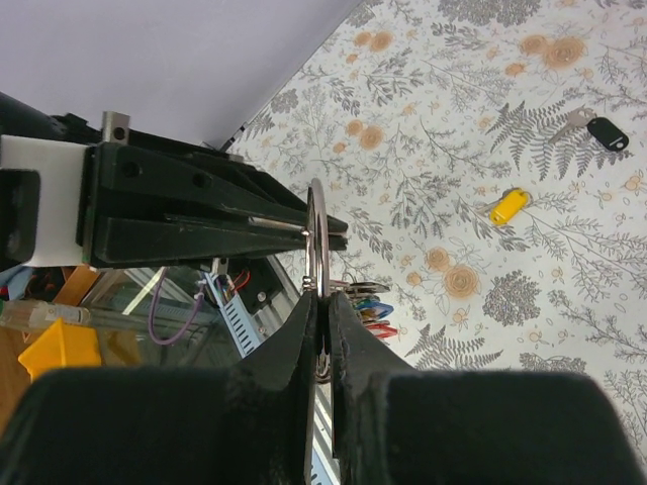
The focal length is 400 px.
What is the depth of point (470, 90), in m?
0.537
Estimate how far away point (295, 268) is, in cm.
60.3
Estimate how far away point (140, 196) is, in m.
0.193
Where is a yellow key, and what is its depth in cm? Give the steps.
Location: (513, 202)
Opposite edges: (493, 222), (524, 192)
Size in the image = √((524 - 493)² + (222 - 192)²) = 43 px
Physical size ≈ 4.9 cm
Depth = focal length × physical size / size in the image = 400 × 4.9 / 43 = 45.6 cm
